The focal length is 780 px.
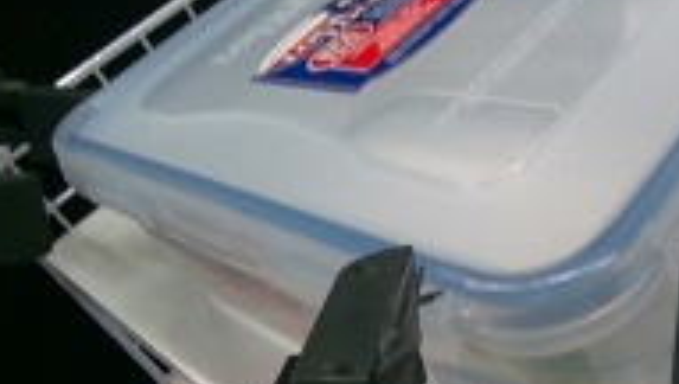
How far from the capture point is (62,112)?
28.0 centimetres

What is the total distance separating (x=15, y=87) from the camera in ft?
0.93

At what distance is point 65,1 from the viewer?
1.20 meters

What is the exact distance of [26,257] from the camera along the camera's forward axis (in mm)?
220

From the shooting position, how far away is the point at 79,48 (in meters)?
1.22

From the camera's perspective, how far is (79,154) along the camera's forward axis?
249 mm
